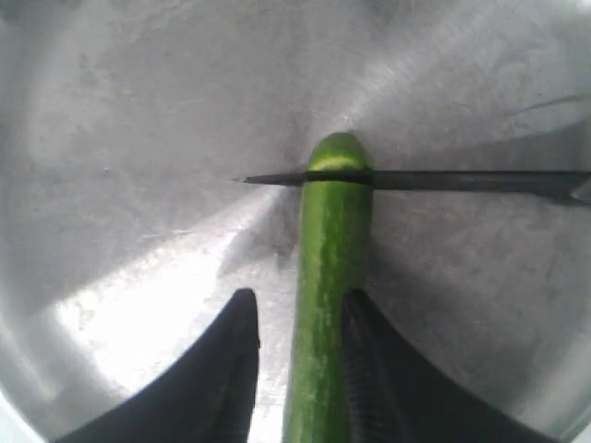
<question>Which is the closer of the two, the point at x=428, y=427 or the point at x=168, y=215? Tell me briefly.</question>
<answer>Going with the point at x=428, y=427.</answer>
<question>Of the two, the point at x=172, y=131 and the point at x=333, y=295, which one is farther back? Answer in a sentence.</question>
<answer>It would be the point at x=172, y=131.</answer>
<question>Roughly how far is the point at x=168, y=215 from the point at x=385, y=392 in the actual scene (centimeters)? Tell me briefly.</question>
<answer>Around 11.5 centimetres, point to point.</answer>
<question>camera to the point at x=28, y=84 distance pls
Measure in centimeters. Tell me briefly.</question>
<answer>About 17.2 centimetres from the camera.</answer>
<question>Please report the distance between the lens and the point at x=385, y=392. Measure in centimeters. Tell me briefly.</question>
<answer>Close to 7.2 centimetres.</answer>
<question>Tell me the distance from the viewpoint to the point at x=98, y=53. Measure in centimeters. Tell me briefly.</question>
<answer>17.0 centimetres.</answer>
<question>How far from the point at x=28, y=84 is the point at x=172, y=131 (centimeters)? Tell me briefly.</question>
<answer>Straight line: 5.7 centimetres.</answer>
